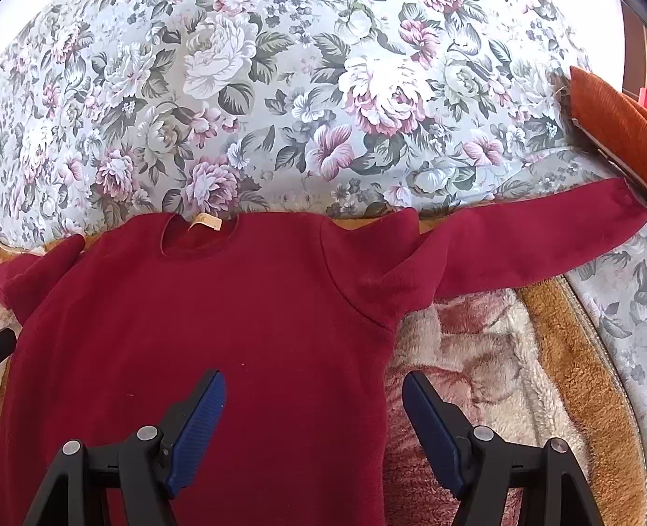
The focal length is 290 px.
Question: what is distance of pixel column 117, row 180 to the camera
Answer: Approx. 321 millimetres.

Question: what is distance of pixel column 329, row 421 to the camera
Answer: Approx. 141 millimetres.

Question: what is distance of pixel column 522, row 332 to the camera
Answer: Approx. 196 millimetres.

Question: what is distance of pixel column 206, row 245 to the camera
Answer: Approx. 298 millimetres.

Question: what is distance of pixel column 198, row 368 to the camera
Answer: Approx. 169 millimetres.

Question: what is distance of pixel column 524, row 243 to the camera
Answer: Approx. 247 millimetres.

